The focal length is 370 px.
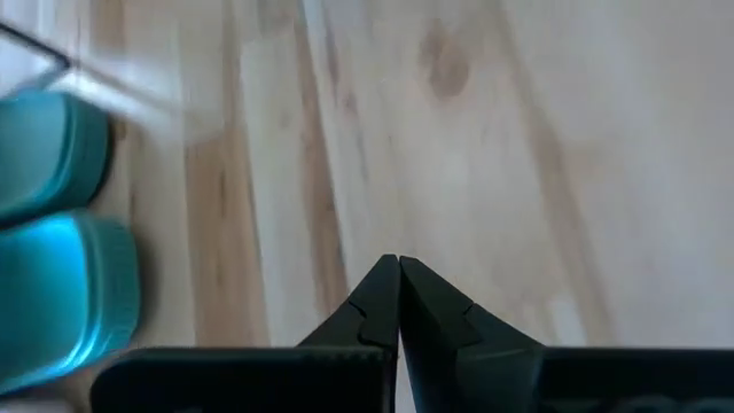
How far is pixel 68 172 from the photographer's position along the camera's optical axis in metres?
0.213

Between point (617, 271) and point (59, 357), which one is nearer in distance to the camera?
point (617, 271)

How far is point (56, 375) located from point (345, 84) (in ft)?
0.668

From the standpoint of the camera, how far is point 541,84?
15.5cm

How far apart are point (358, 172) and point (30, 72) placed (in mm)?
279

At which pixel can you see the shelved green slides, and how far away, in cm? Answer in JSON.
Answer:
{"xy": [57, 286], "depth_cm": 18.3}

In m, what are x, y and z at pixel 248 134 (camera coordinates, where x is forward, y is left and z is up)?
(0.200, 0.065, 0.040)

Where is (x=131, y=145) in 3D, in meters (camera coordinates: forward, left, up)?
(0.227, 0.147, 0.040)

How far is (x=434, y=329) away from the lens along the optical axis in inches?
2.70

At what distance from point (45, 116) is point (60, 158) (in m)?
0.033

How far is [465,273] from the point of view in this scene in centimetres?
15.2

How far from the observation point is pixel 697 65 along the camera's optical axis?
13.8cm

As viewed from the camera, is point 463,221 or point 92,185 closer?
point 463,221

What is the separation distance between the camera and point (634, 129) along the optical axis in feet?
0.462

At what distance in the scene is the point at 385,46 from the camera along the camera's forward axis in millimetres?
182

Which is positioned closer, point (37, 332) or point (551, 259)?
point (551, 259)

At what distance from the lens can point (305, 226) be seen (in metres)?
0.179

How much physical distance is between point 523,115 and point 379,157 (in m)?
0.065
